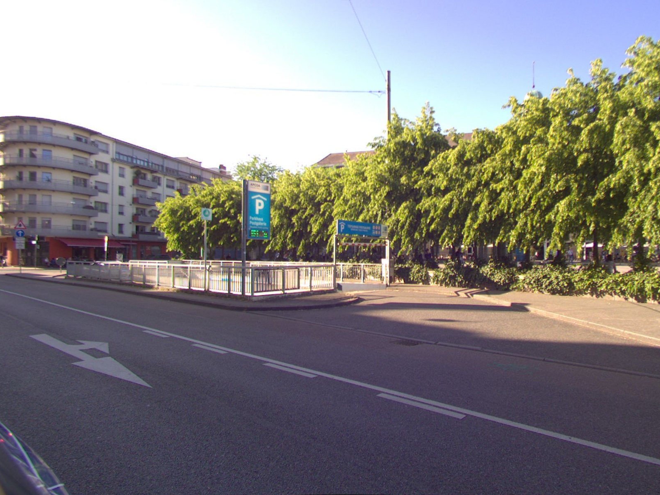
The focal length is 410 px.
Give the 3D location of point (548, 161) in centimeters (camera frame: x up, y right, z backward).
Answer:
(268, 703, -1287)

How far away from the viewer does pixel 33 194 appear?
175 feet

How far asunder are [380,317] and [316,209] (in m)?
17.1

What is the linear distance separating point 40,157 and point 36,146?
1450 mm

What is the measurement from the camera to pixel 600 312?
33.2 feet

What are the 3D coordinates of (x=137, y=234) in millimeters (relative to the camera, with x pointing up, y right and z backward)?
(2046, -32355, -70973)

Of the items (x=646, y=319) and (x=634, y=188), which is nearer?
(x=646, y=319)

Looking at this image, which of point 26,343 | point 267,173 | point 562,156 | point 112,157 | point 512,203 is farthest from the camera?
point 112,157

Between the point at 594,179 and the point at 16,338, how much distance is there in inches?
650

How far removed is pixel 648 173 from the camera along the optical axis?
35.8 ft

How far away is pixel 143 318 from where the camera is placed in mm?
10519

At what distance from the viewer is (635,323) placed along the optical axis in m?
8.63

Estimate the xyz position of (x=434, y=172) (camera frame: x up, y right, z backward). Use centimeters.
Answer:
(308, 442, -1716)

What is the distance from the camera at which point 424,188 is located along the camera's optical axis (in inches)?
712

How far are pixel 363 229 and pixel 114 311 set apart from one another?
32.4ft

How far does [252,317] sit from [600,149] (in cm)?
1214

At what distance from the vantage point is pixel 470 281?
56.9ft

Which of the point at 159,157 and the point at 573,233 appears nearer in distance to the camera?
the point at 573,233

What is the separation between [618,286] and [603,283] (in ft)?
1.40

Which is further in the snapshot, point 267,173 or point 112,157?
point 112,157

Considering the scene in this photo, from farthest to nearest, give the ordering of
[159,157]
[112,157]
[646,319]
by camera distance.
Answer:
[159,157] → [112,157] → [646,319]

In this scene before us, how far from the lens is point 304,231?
1105 inches

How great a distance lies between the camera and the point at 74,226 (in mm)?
56833
